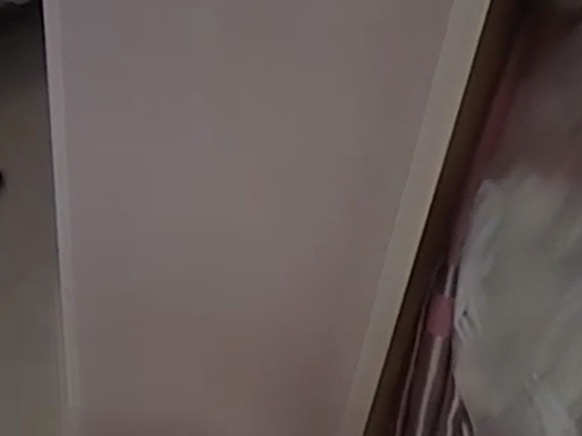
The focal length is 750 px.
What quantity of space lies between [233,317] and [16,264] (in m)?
0.590

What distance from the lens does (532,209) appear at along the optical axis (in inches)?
16.76

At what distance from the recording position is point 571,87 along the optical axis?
0.411m

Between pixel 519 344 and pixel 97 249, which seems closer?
pixel 519 344

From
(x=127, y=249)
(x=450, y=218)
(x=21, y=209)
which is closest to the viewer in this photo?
(x=450, y=218)

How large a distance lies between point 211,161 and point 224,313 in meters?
0.199

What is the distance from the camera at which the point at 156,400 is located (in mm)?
839

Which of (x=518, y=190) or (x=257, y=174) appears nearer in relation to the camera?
(x=518, y=190)

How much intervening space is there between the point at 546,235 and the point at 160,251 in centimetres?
40.9

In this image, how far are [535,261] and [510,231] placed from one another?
3.2 centimetres

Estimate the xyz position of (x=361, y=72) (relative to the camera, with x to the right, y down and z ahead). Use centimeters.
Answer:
(4.8, -10.0, 51.0)

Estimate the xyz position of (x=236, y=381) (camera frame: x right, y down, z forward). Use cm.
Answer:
(-6.0, 17.7, 80.7)

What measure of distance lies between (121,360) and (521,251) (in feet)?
1.724

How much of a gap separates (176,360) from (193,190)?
0.784ft

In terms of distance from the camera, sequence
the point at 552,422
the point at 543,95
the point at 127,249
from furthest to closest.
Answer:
the point at 127,249
the point at 543,95
the point at 552,422

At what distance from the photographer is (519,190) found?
43.8cm

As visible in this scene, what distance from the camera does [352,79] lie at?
20.45 inches

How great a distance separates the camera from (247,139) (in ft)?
1.955

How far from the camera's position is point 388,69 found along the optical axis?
50.4cm

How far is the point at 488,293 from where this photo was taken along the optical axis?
43.7 centimetres

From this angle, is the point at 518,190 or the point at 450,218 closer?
the point at 518,190

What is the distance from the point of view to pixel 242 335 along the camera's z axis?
2.526 ft

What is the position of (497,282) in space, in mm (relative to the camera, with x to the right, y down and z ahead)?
(118, 37, 431)
